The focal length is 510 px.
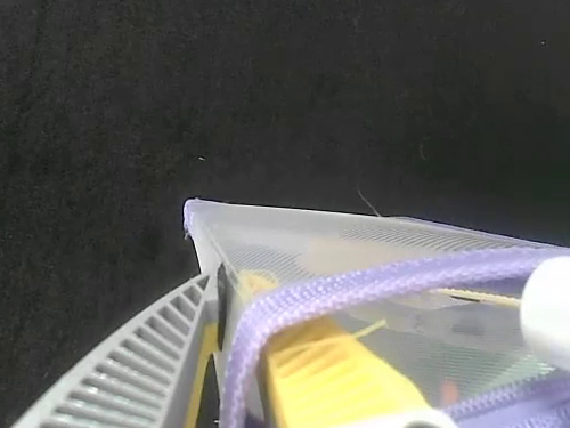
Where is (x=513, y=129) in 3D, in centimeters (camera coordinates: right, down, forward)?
(15.2, -5.6, 33.9)

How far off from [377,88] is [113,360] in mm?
277

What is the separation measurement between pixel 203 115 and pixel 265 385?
237mm

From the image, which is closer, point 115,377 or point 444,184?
point 115,377

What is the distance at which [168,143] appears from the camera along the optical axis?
309mm

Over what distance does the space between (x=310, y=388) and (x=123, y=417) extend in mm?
31

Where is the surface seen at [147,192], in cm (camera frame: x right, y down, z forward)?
(-8.0, -1.3, 30.1)

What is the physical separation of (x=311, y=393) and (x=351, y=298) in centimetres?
2.7

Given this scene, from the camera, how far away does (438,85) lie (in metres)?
0.34

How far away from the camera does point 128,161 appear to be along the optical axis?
0.30 meters

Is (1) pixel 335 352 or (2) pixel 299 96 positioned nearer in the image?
(1) pixel 335 352

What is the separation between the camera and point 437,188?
32.2cm

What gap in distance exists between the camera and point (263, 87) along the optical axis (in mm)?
326

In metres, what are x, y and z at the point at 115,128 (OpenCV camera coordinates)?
(-0.100, -0.051, 0.307)

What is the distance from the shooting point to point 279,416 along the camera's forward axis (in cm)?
9.1

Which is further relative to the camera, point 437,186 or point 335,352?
point 437,186

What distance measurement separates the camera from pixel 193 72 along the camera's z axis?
321 mm

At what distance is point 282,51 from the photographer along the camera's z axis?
334mm

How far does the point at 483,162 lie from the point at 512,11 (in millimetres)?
116

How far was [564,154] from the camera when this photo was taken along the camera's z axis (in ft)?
1.11
